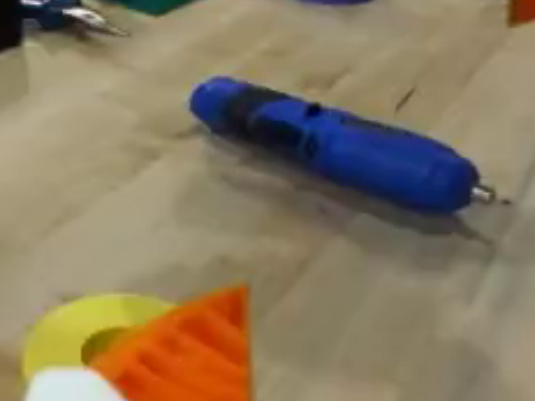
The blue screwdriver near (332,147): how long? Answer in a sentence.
It's 21.8 centimeters long.
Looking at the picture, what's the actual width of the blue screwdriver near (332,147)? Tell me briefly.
Maybe 4.5 centimeters.
